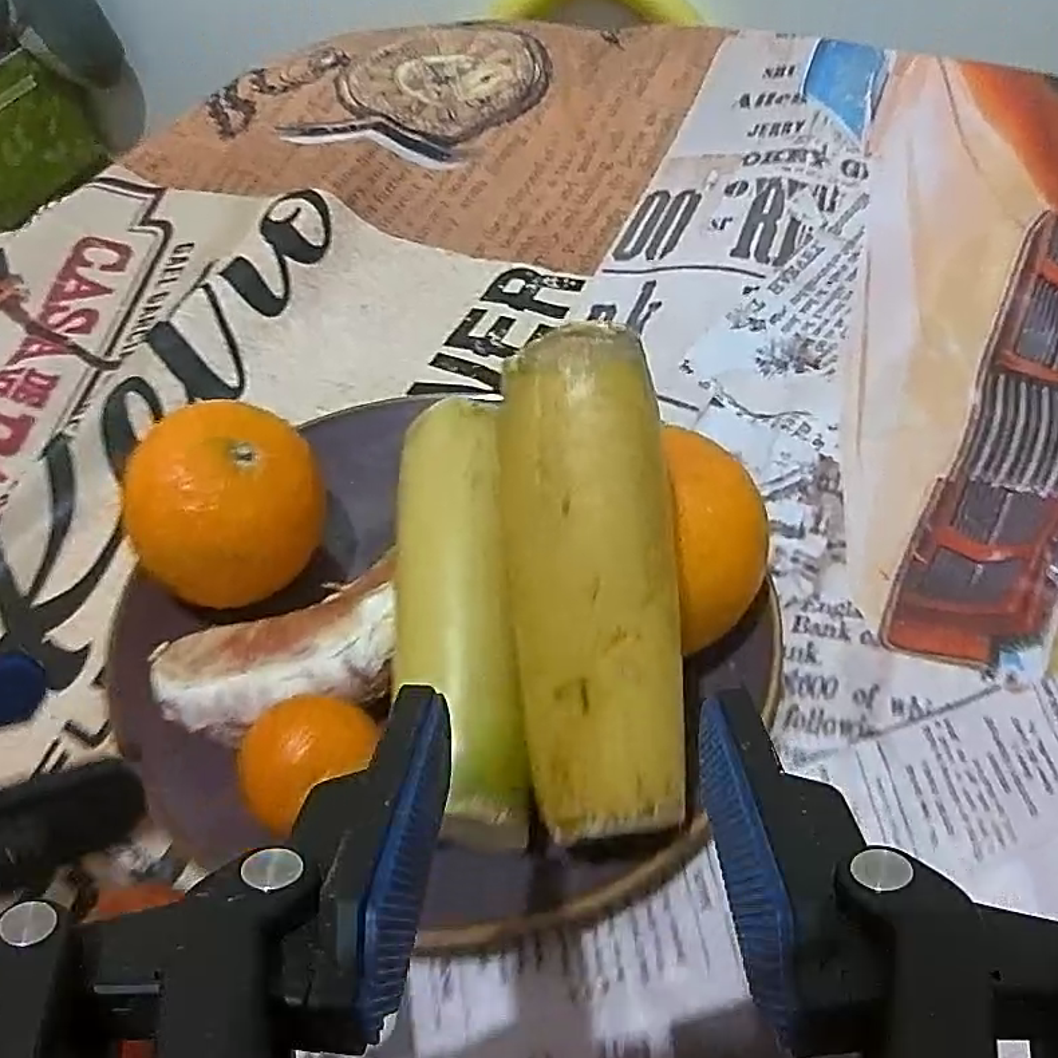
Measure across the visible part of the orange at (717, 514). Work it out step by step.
Physical span ~ 5.1 cm
Edges: (710, 439), (730, 632)
Span in pixels = sqrt((730 - 710)**2 + (632 - 439)**2) = 194 px
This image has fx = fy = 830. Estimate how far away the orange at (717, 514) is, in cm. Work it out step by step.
Depth = focal length * physical span / span in pixels = 830 * 5.1 / 194 = 21.8 cm
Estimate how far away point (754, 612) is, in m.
0.23
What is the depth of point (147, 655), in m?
0.22
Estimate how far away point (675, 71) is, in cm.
45.5
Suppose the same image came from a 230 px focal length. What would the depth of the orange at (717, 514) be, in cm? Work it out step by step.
Depth = focal length * physical span / span in pixels = 230 * 5.1 / 194 = 6.0 cm
